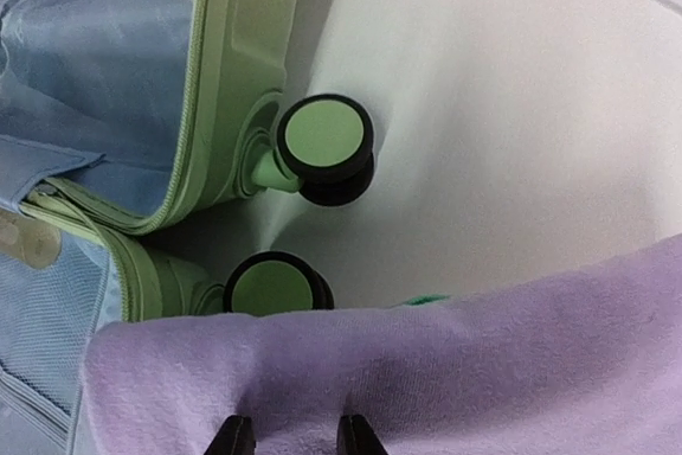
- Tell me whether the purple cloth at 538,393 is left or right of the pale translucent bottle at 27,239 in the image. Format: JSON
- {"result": "right"}
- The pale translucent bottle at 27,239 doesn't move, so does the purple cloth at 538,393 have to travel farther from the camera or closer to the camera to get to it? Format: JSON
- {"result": "farther"}
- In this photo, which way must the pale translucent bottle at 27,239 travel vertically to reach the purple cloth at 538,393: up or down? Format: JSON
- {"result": "down"}
